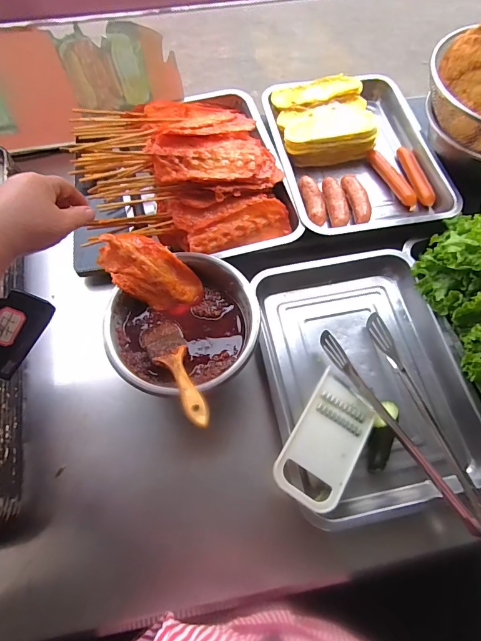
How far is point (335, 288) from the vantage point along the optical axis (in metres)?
0.608

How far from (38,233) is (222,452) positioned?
1.163 ft

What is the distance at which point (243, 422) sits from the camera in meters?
0.537

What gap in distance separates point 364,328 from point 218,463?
0.286 meters

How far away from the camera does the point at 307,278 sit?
60.7 cm

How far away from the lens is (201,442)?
52.7 cm

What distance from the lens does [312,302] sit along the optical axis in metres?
0.601

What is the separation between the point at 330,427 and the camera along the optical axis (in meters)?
0.479

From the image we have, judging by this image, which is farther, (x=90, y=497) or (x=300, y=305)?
(x=300, y=305)

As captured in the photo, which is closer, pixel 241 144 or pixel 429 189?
pixel 241 144

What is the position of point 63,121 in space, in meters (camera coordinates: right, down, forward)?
(-0.337, -0.378, 0.732)

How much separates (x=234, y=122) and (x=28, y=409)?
523 millimetres

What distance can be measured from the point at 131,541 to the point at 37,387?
0.799ft

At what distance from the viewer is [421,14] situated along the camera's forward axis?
2061 mm

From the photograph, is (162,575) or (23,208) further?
(162,575)

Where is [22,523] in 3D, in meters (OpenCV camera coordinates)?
(-0.269, 0.250, 0.475)

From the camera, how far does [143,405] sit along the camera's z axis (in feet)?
1.759

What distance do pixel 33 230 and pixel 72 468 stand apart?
0.322 metres

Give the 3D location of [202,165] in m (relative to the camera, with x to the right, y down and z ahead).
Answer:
(-0.054, -0.217, 0.540)

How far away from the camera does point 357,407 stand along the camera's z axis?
492 mm

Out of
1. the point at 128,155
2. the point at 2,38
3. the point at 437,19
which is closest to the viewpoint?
the point at 128,155

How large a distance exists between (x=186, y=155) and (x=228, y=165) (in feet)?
0.201

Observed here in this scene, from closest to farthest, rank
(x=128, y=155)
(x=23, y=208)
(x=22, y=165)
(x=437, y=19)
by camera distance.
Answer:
1. (x=23, y=208)
2. (x=128, y=155)
3. (x=22, y=165)
4. (x=437, y=19)
